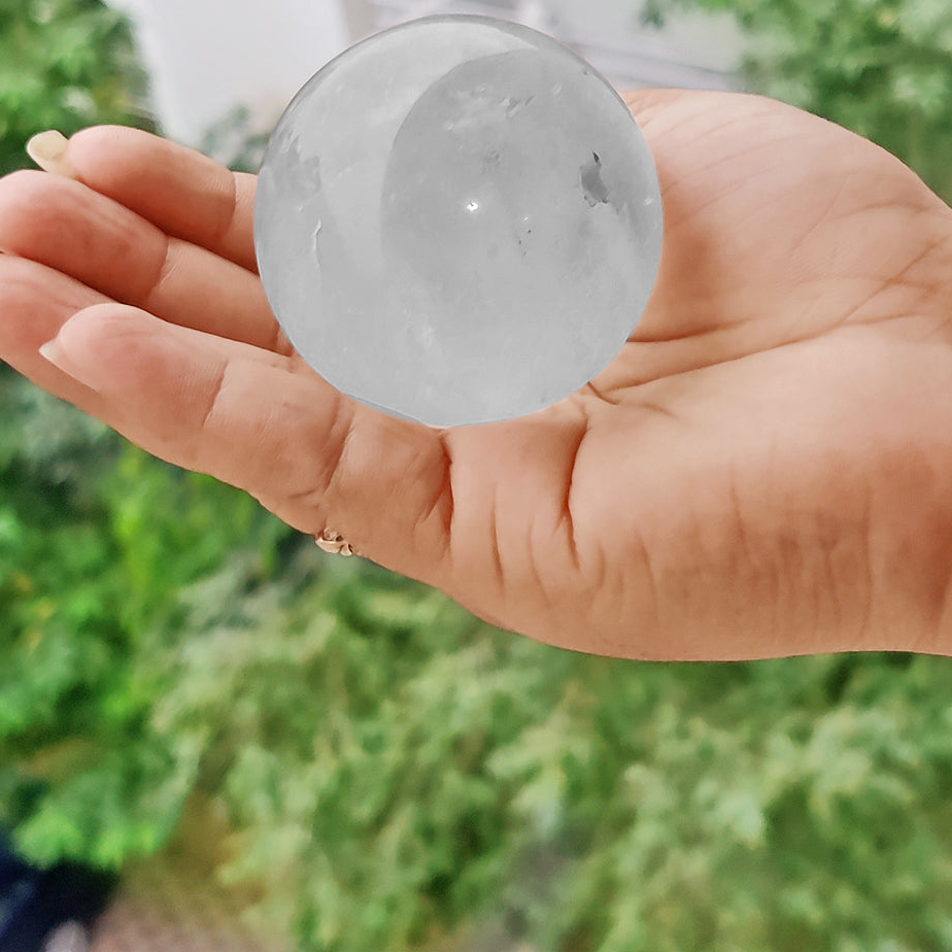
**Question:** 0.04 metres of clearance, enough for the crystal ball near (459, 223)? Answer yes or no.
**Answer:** no

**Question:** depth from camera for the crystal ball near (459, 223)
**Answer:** ~26.7 centimetres

